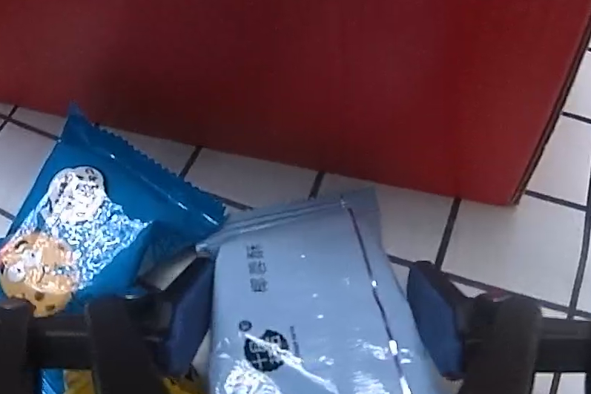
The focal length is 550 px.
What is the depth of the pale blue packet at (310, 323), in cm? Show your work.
True size ≈ 4.6 cm
Opposite edges: (211, 333), (410, 313)
Apparent size = √((410 - 211)² + (333 - 313)²) = 200 px
Depth = focal length · true size / apparent size = 550 · 4.6 / 200 = 12.7 cm
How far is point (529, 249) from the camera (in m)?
0.170
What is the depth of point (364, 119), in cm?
15.3
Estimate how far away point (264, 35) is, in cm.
12.9
